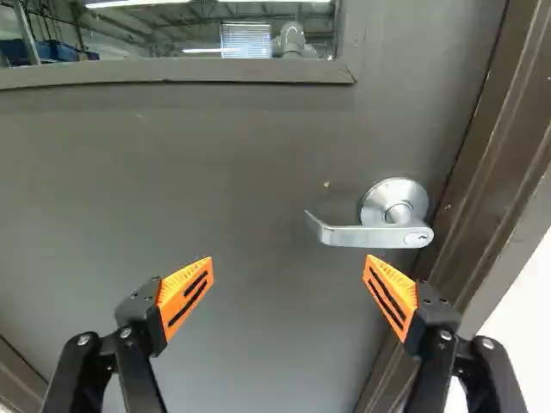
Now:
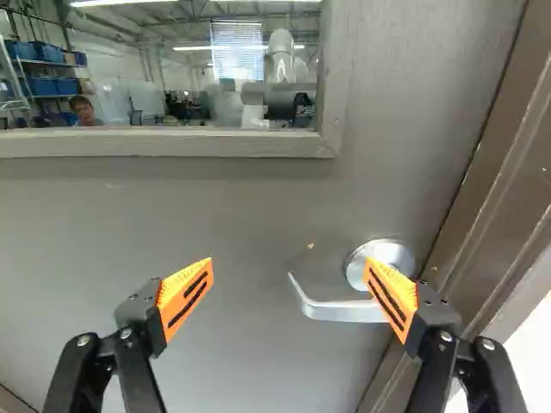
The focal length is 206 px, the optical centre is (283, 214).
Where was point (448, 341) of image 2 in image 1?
on the gripper
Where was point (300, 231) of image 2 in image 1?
[317, 172]
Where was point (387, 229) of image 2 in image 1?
[402, 167]
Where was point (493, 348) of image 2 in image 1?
on the gripper
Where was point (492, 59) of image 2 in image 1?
out of view
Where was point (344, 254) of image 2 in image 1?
[359, 196]
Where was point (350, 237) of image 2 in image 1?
[366, 176]
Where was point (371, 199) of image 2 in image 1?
[384, 133]
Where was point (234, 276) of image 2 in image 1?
[253, 226]
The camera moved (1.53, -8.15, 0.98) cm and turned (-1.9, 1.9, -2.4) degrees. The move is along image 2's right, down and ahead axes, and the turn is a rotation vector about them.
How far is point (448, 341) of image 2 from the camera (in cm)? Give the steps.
Match in image 1: it moves with the camera, so can't triangulate
Estimated depth ≈ 10.1 cm
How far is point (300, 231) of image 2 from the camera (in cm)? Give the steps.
Match in image 1: (317, 172)
Lens distortion: small
Without the rotation = (317, 172) rotated by (1.9, -1.9, 2.4) degrees = (312, 166)
Parallax in y = 166 - 231 = -65 px
Pixels from centre = 166 - 214 = -48 px
Depth = (focal length · move down - pixels from centre · move ahead) / parallax = (206 · (-8.15) - (-48) · 0.98) / (-65) = (-1678.9 - (-47.04)) / (-65) = -1631.86 / (-65) = 25.1 cm
